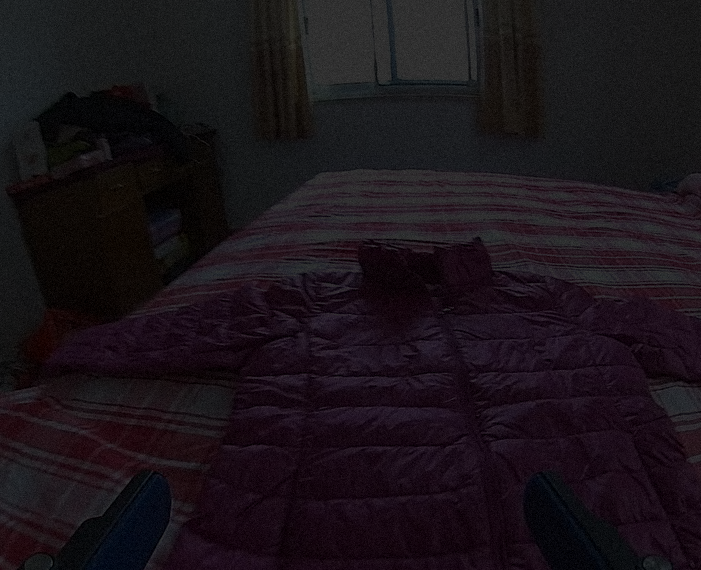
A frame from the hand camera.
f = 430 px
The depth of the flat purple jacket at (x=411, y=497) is 0.9 ft.
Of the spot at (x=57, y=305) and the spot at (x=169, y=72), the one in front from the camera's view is the spot at (x=57, y=305).
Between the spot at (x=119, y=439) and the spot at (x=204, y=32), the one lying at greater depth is the spot at (x=204, y=32).
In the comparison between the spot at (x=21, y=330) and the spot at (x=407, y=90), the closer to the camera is the spot at (x=21, y=330).
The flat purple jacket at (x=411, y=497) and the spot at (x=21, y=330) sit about 6.9 ft from each other.
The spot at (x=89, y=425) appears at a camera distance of 1.2 ft.
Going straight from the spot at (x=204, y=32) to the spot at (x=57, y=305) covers 5.8 ft.
